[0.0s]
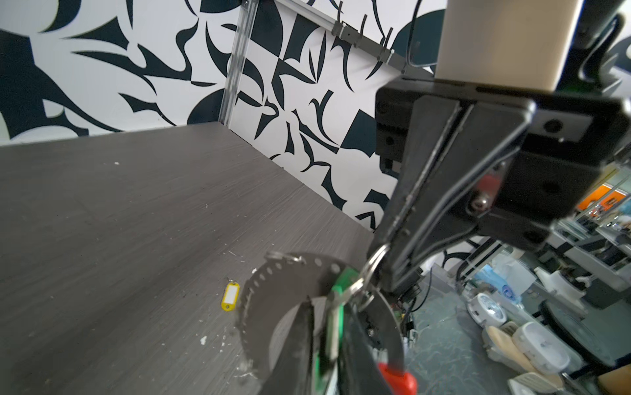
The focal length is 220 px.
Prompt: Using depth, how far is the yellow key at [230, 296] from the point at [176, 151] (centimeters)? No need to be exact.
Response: 43

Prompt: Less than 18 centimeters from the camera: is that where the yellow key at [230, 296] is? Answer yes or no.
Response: no

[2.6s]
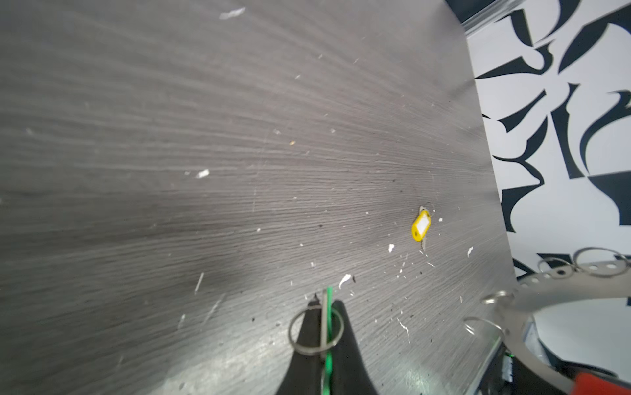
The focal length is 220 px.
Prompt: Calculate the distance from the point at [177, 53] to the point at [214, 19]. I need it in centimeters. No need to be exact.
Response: 4

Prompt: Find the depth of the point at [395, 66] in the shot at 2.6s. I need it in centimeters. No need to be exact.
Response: 32

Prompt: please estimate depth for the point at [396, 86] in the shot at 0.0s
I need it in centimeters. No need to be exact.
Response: 12

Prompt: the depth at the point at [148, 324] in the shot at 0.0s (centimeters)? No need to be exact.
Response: 31

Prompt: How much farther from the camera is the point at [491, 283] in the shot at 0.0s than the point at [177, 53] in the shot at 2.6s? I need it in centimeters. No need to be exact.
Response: 57

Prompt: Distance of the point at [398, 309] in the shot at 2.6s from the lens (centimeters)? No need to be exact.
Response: 23

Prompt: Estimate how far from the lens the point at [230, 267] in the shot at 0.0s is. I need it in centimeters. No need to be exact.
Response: 43

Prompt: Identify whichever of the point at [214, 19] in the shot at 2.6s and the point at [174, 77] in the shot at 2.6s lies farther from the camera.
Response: point at [214, 19] in the shot at 2.6s

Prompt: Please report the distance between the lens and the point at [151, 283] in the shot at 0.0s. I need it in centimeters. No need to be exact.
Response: 35

